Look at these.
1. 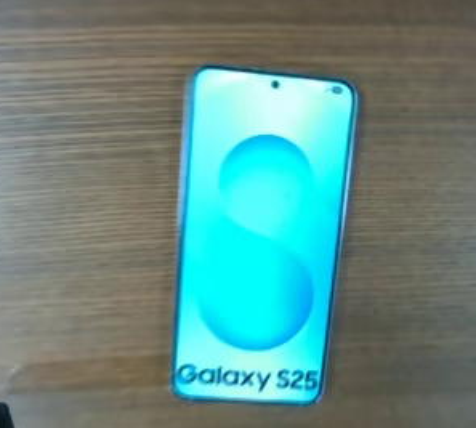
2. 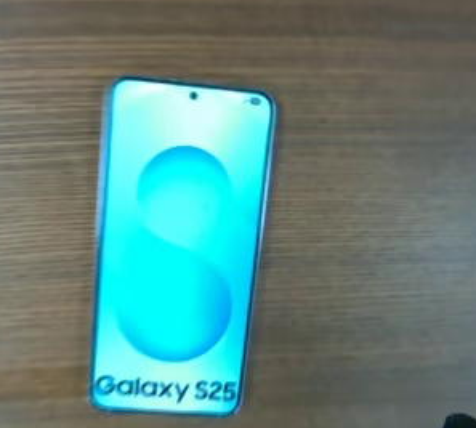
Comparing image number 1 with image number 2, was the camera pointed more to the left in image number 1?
yes
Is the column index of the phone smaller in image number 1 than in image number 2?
no
